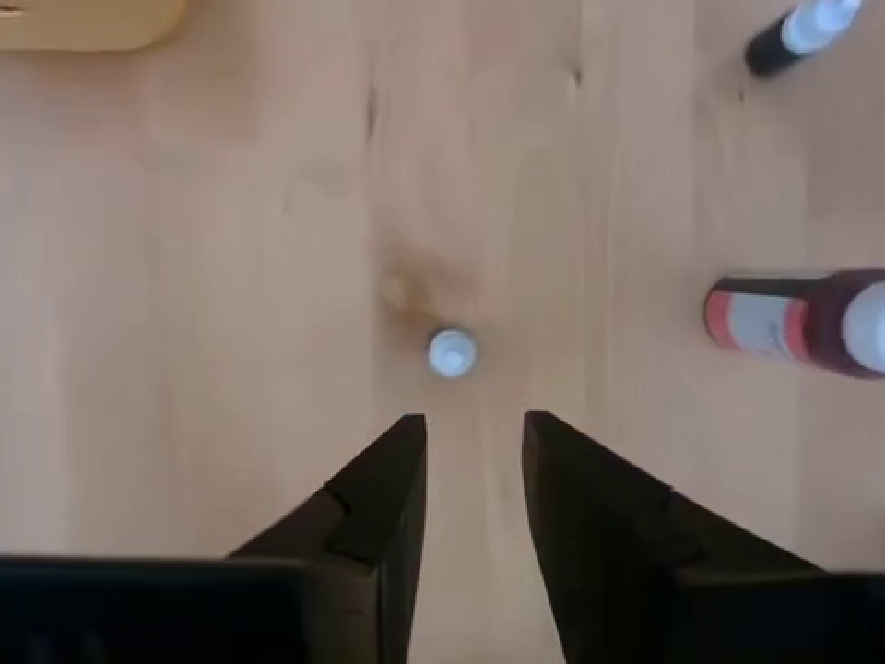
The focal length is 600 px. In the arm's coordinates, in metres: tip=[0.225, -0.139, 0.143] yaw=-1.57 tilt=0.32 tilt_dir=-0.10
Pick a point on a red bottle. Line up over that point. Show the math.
Red bottle: at (839, 323)
Going straight down, the gripper lands at: (415, 370)
Error right in the image ≈ 0.124 m
Error up in the image ≈ 0.020 m
Image right, in the arm's axes = (cos(yaw), sin(yaw)) = (cos(-1.57), sin(-1.57)) = (0.001, -1.000)
Image up, in the arm's axes = (-sin(yaw), cos(yaw)) = (1.000, 0.001)
Move = error right × image right + error up × image up = 0.124 × (0.001, -1.000) + 0.020 × (1.000, 0.001) = (0.020, -0.124) m
Target = tip + move = (0.225, -0.139) + (0.020, -0.124) = (0.245, -0.263) m
Distance to move = √(0.020² + (-0.124)²) = 0.126 m
Lined up before moving (within 0.02 m)? 0.126 ≥ 0.02, so no
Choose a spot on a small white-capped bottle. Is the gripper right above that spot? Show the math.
Small white-capped bottle: at (450, 353)
Going straight down, the gripper lands at: (415, 370)
Error right in the image ≈ 0.012 m
Error up in the image ≈ 0.009 m
Image right, in the arm's axes = (cos(yaw), sin(yaw)) = (cos(-1.57), sin(-1.57)) = (0.001, -1.000)
Image up, in the arm's axes = (-sin(yaw), cos(yaw)) = (1.000, 0.001)
Move = error right × image right + error up × image up = 0.012 × (0.001, -1.000) + 0.009 × (1.000, 0.001) = (0.009, -0.012) m
Target = tip + move = (0.225, -0.139) + (0.009, -0.012) = (0.234, -0.151) m
Distance to move = √(0.009² + (-0.012)²) = 0.015 m
Lined up (within 0.02 m)? 0.015 < 0.02, so yes
